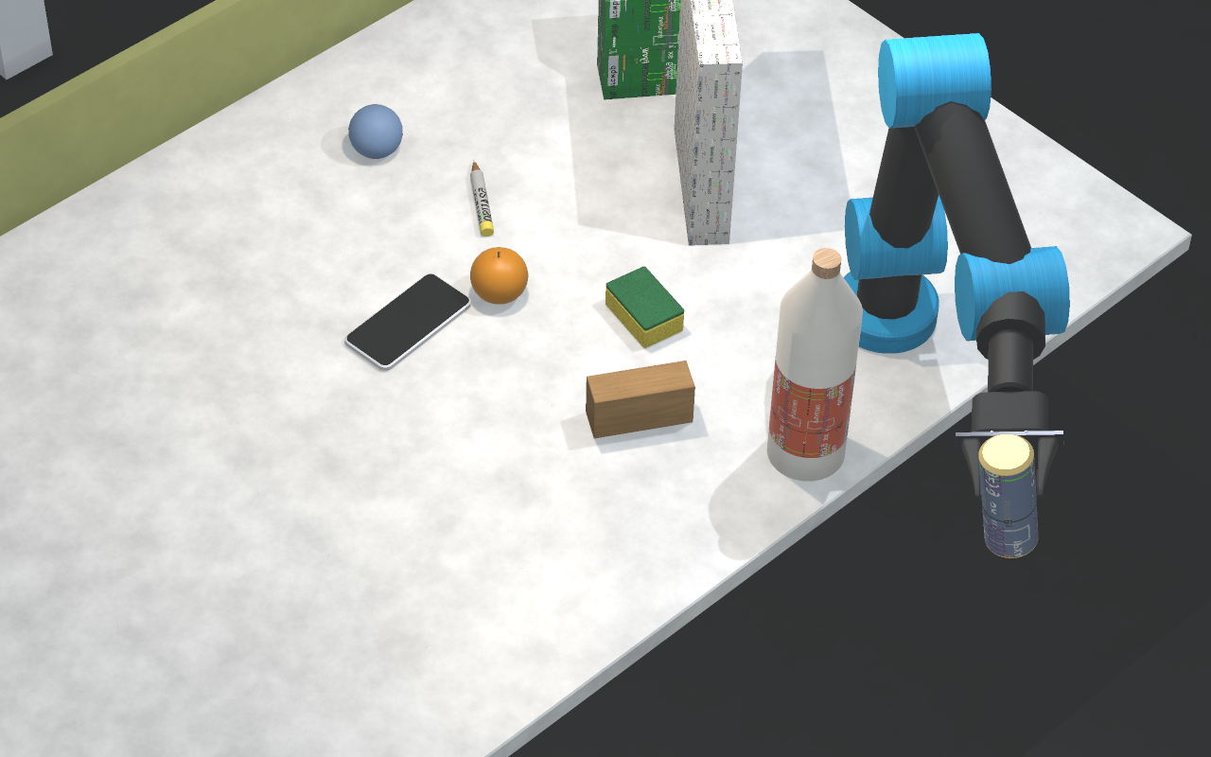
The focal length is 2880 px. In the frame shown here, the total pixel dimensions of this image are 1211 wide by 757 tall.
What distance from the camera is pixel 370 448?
10.591 ft

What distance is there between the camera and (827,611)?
3.942 metres

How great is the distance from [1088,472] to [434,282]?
117.8 cm

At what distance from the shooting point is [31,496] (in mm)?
3173

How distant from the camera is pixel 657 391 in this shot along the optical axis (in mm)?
3211

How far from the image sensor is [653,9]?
3518 millimetres

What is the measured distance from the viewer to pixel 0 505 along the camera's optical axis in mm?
3163

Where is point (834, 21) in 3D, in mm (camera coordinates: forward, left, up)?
(3728, -297, 463)

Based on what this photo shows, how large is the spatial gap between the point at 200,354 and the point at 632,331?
0.500 m

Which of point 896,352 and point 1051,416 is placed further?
point 1051,416

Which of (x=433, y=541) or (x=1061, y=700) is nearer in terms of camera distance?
(x=433, y=541)

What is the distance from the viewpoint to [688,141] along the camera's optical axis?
3.401 meters

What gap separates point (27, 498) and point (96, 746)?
1.138 feet

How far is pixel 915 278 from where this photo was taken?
3.294 m

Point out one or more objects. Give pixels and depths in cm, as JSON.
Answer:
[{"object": "box", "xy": [708, 116], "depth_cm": 329.5}, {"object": "bottle", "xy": [815, 372], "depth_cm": 307.4}]

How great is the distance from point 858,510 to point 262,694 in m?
1.288

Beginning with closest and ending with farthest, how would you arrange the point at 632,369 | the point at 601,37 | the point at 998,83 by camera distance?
1. the point at 632,369
2. the point at 601,37
3. the point at 998,83

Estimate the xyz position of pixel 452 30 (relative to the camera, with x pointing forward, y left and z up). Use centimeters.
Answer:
(370.1, 19.7, 44.7)
